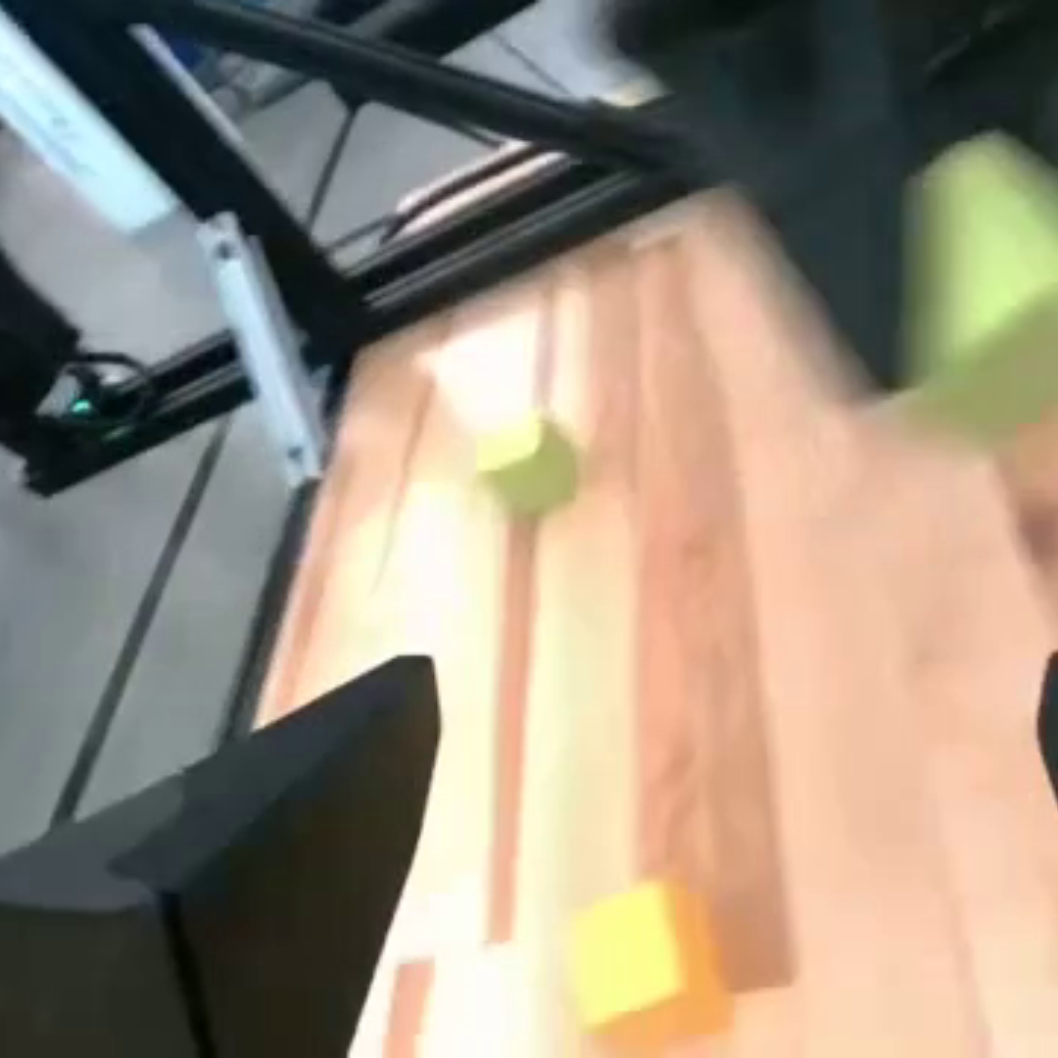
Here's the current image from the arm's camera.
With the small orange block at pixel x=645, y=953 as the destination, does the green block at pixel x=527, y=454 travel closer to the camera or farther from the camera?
Closer
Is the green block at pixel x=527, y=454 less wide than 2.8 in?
Yes
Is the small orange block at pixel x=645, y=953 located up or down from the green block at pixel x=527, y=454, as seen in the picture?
Down
